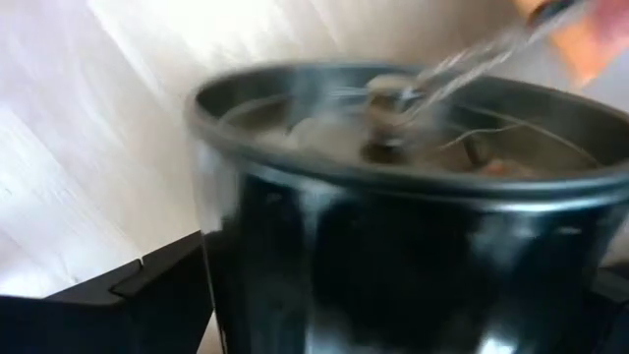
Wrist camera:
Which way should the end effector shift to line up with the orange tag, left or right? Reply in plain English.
With respect to the fingers, the orange tag is located on the right.
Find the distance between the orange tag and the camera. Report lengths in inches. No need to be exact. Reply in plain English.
The estimated depth of the orange tag from the camera is 4 in.
